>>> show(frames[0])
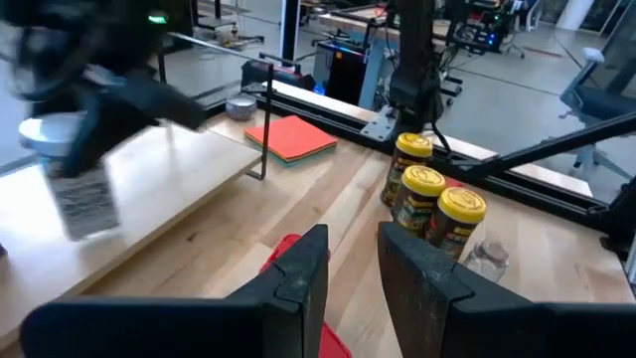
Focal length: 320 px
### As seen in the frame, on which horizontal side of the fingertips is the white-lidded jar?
Left

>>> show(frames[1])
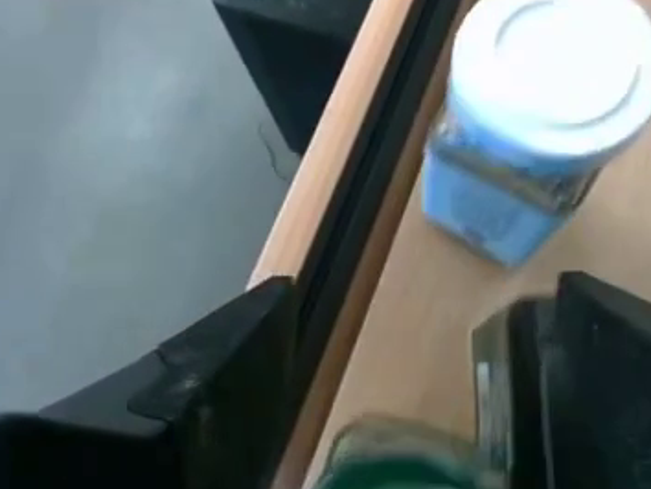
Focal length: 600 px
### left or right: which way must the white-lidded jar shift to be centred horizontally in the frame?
Left

